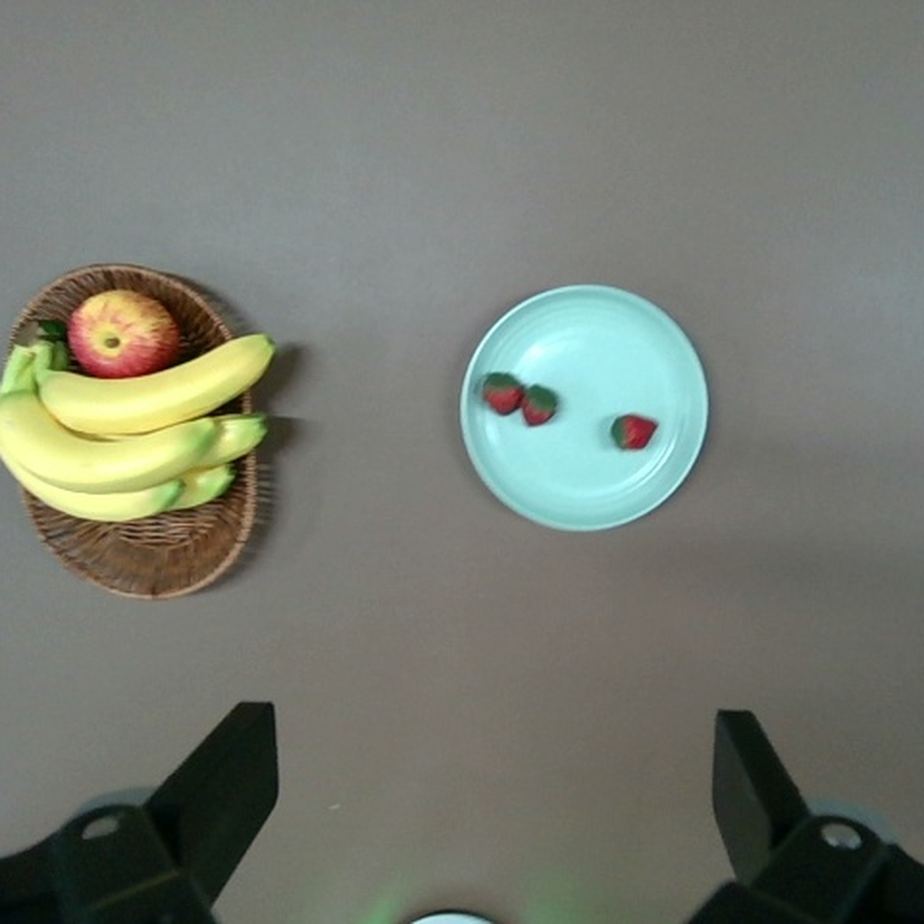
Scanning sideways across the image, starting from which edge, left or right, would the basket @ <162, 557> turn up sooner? left
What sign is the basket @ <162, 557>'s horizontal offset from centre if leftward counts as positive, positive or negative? positive
